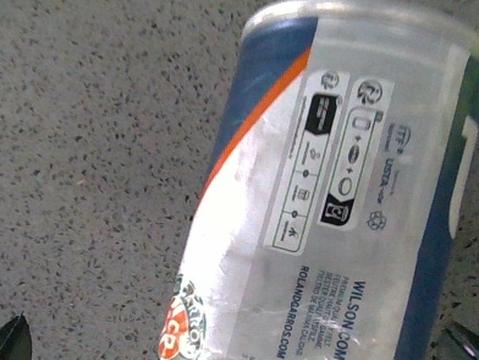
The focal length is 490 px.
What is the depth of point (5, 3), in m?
0.23
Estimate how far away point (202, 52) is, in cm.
20.4
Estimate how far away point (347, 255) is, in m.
0.11
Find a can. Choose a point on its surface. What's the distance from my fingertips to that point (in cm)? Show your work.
Where the fingertips would meet: at (223, 333), depth: about 10.0 cm
Can: at (331, 293), depth: about 11.4 cm
Forward = object depth - fingertip depth = 11.4 - 10.0 = 1.4 cm
Right of the fingertips: about 2.7 cm
Down from the fingertips: about -0.6 cm
Straight-line distance = sqrt(forward^2 + right^2 + down^2) = sqrt(1.4^2 + 2.7^2 + (-0.6)^2) = 3.1 cm
